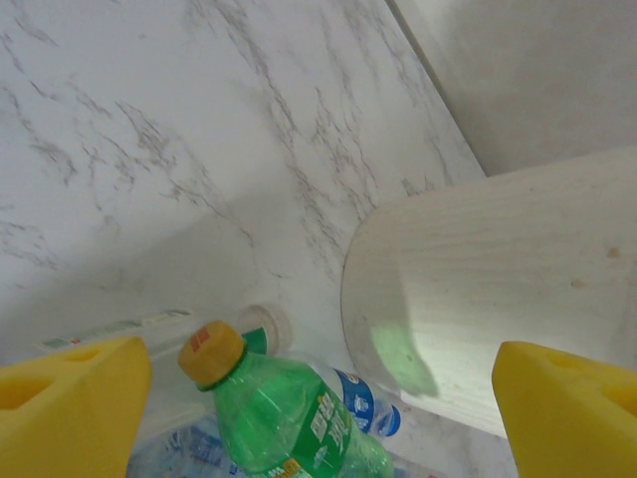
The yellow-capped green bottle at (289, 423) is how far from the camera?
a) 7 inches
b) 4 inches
a) 7 inches
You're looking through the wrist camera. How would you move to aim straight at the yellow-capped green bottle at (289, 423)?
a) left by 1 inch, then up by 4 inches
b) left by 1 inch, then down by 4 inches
b) left by 1 inch, then down by 4 inches
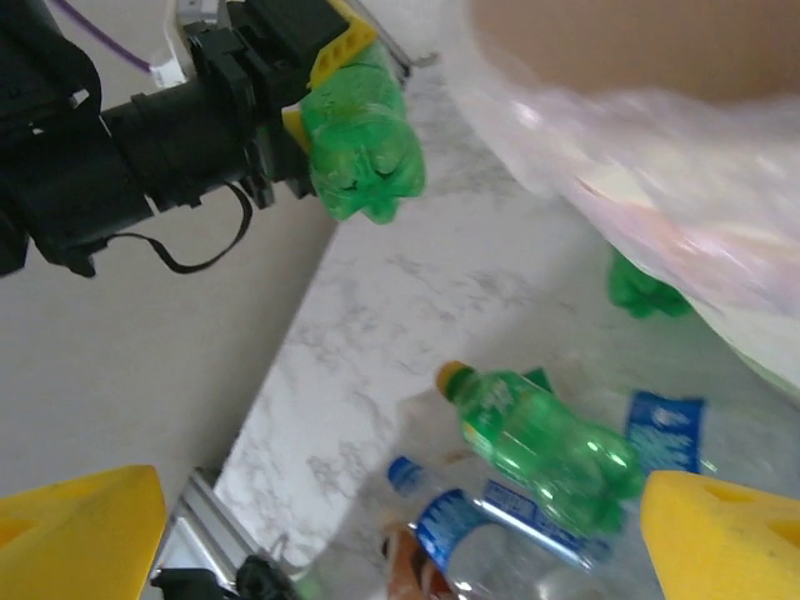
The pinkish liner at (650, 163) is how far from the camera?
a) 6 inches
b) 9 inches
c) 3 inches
c) 3 inches
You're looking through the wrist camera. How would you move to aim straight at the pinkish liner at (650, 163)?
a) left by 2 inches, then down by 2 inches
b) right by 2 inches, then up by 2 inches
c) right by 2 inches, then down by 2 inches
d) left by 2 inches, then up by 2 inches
b) right by 2 inches, then up by 2 inches
